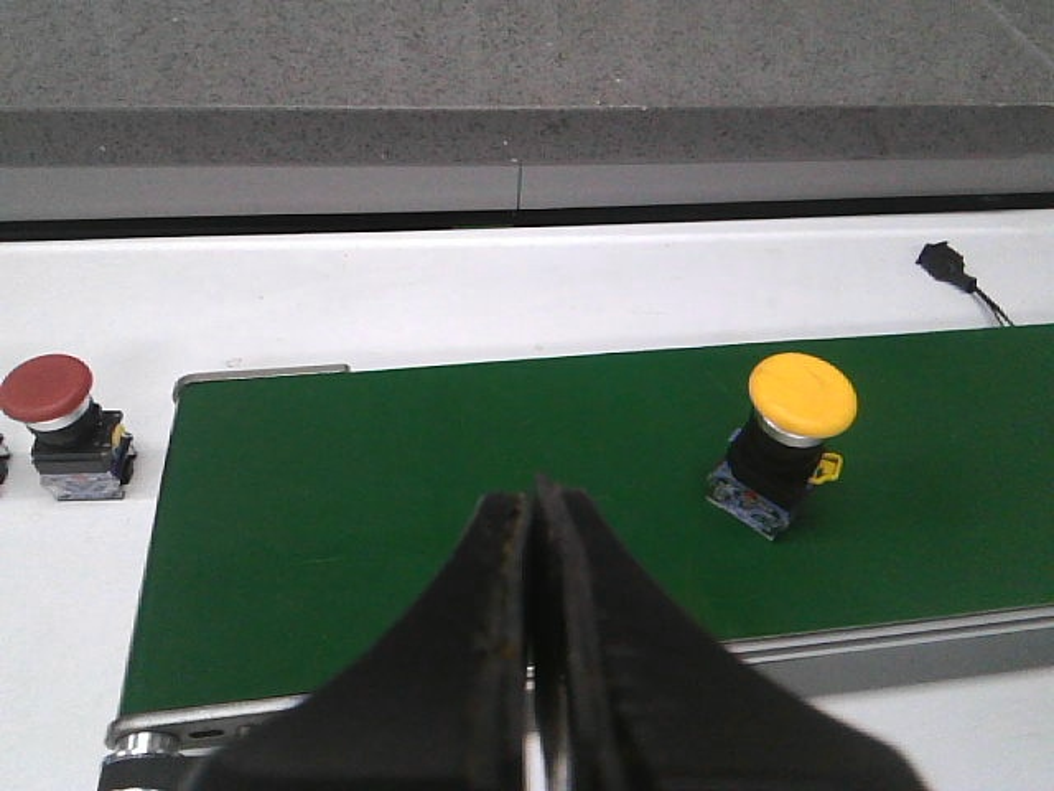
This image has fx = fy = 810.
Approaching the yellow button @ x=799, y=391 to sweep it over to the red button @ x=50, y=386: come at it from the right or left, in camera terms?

right

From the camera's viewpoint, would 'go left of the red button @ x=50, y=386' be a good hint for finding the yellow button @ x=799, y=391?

no

